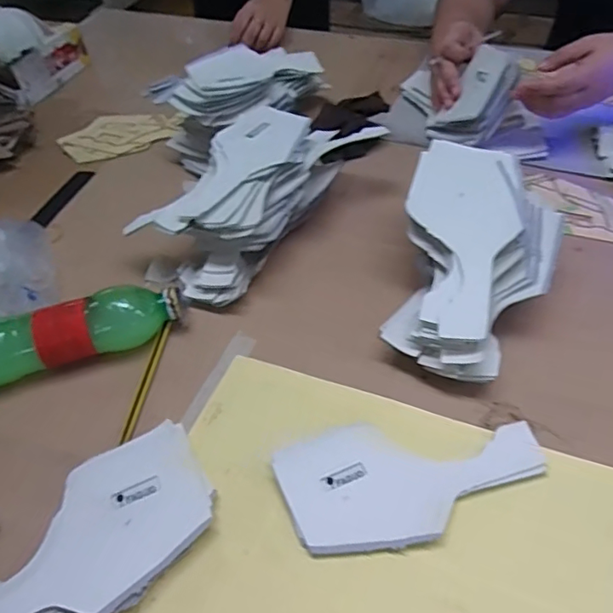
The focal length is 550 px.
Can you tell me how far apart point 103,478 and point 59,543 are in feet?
0.164

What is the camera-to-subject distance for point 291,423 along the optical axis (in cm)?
45.0

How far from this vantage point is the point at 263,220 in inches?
20.55

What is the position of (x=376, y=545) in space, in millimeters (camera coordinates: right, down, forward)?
(49, 165, 382)

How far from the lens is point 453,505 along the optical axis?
0.395 m

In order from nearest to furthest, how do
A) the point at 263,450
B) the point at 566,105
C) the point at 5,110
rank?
the point at 263,450 < the point at 566,105 < the point at 5,110

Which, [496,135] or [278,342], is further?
[496,135]

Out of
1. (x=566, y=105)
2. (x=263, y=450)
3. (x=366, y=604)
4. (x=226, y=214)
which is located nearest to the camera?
(x=366, y=604)

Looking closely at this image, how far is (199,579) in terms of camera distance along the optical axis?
38.3 centimetres

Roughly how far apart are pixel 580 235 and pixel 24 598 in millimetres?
574

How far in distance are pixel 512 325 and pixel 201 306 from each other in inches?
11.42

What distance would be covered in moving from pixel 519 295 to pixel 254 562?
11.53 inches

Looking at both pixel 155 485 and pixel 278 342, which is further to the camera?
pixel 278 342

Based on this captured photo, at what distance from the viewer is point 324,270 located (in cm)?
55.7

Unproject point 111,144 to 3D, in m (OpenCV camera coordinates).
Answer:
(-0.259, -0.216, 0.736)

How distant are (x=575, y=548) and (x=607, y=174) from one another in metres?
0.431

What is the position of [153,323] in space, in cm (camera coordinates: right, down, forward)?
(-14.3, 1.6, 51.7)

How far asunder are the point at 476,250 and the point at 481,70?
0.302 meters

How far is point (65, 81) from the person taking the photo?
33.73 inches

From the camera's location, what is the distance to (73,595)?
36.2 cm

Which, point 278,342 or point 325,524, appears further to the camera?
point 278,342

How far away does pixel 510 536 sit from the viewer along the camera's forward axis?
38.3 centimetres

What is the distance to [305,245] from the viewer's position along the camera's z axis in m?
0.580
